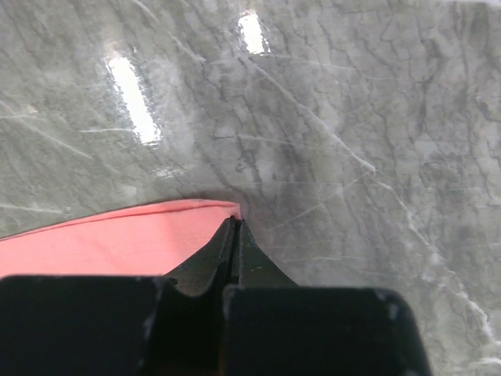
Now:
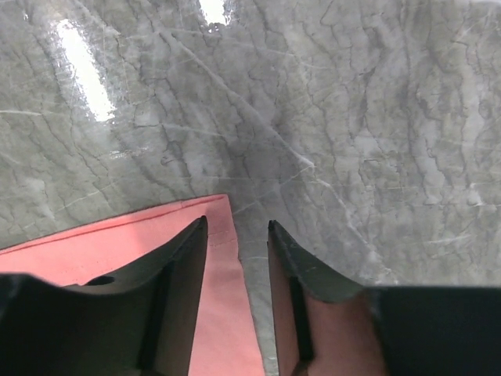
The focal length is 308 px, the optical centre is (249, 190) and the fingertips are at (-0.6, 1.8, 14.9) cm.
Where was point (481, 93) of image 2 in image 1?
out of view
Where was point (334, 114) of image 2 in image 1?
[394, 121]
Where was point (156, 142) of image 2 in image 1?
[232, 151]
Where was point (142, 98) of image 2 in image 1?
[221, 113]
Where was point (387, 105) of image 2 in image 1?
[446, 109]
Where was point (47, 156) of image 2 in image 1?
[140, 166]
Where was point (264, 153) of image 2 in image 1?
[329, 159]
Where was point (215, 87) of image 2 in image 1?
[285, 101]
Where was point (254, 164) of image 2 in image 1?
[319, 169]
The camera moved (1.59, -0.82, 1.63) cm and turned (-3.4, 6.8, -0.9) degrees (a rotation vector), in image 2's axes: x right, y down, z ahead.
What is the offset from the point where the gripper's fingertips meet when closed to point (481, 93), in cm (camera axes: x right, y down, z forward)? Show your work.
Match in image 1: out of view, so can't triangulate
Depth by eye ≈ 15.0 cm
Right of the camera ≈ 11.5 cm
Down from the camera ≈ -4.8 cm
From the fingertips = (right, down, depth) - fingertips = (11.5, -4.8, 15.0) - (-0.6, 1.8, 14.9) = (12.1, -6.6, 0.1) cm
Between the fingers? no
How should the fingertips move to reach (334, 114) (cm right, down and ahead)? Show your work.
Match in image 1: (394, 121)
Lens distortion: small, but the parallax is too slight for a reliable depth
Depth by eye ≈ 14.7 cm
Right of the camera = (x - centre x) × depth / focal length = (334 - 249) × 14.7 / 308 = 4.1 cm
Down from the camera = (y - centre y) × depth / focal length = (114 - 190) × 14.7 / 308 = -3.6 cm
From the fingertips = (right, down, depth) - fingertips = (4.1, -3.6, 14.7) - (-0.6, 1.8, 14.9) = (4.7, -5.4, -0.2) cm
Between the fingers? no
